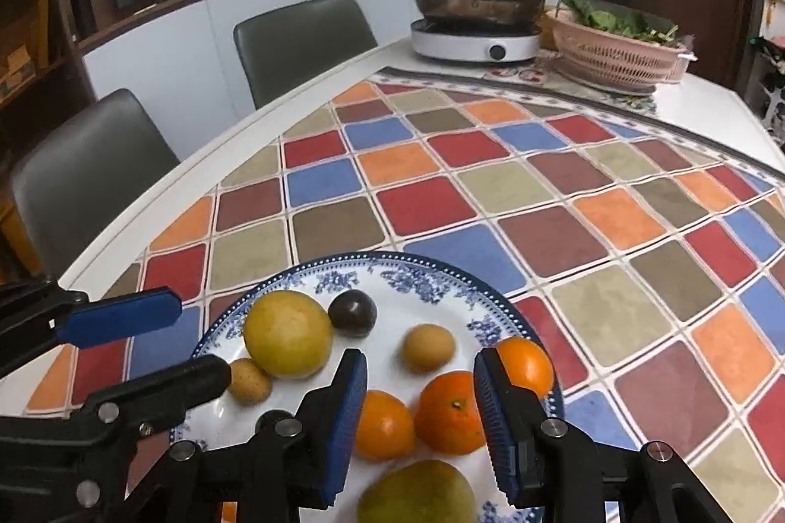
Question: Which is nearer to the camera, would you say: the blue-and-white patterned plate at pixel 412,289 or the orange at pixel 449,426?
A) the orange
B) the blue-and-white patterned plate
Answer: A

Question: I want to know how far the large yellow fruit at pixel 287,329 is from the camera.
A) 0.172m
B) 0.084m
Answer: A

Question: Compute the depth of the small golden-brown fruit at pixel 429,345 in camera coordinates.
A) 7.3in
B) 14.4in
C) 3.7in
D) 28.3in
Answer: A

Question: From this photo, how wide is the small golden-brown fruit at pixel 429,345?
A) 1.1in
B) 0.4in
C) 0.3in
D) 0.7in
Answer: A

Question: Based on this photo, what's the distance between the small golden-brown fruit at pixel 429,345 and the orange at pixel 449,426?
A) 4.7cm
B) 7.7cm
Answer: A

